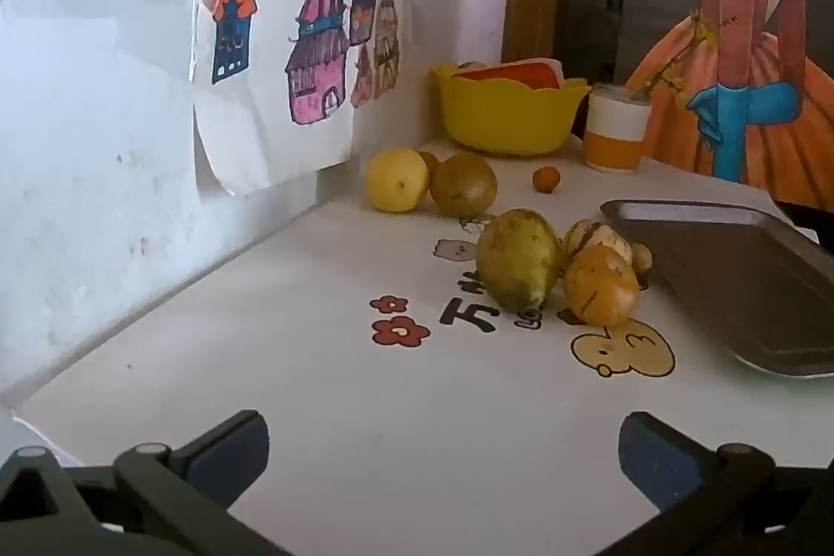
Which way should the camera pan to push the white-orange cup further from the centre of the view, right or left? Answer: left
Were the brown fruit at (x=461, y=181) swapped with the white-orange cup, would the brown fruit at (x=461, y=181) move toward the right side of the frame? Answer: yes
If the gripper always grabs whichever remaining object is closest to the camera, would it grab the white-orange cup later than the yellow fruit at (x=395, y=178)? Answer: yes
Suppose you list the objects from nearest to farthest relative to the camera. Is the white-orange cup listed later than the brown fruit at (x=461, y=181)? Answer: yes
